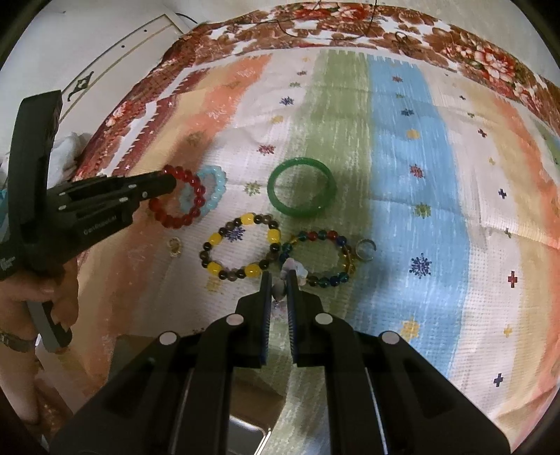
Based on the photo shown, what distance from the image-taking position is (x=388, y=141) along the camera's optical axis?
0.23 meters

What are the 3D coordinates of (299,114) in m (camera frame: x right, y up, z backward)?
(0.029, 0.163, -0.282)

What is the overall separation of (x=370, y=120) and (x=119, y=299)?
0.42 meters

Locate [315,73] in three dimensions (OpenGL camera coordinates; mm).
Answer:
(68, 292, -330)

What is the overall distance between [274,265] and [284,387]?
0.12 meters

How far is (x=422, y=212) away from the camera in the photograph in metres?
0.19

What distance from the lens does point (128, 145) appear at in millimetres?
375

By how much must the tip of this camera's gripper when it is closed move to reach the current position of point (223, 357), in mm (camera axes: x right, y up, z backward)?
(-20, -7, 69)

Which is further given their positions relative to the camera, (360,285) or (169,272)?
(169,272)

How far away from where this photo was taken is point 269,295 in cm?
10.1

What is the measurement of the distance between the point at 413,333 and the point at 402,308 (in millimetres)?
27

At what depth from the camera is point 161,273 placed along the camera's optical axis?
22.0 cm

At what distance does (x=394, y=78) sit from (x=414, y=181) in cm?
25.4

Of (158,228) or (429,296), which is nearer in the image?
(429,296)

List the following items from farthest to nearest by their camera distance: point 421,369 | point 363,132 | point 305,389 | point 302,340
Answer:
point 363,132, point 305,389, point 302,340, point 421,369

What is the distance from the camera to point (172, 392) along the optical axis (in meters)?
0.04

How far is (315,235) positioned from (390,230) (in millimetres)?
75

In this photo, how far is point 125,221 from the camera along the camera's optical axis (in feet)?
0.36

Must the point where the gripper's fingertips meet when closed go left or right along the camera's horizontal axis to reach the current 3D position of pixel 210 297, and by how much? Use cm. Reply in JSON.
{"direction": "left", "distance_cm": 7.0}

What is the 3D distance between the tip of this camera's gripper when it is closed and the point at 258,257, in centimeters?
8.2

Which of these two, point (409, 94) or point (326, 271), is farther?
point (409, 94)

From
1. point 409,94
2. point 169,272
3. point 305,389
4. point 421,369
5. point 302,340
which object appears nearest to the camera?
point 421,369

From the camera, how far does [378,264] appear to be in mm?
180

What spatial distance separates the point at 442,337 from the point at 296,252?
16.8 cm

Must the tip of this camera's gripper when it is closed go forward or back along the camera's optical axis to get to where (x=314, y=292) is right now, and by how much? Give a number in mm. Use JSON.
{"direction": "forward", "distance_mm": 55}

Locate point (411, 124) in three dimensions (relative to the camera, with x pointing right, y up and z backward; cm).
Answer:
(18.6, 14.4, -23.8)

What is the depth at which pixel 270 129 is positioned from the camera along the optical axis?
0.920 ft
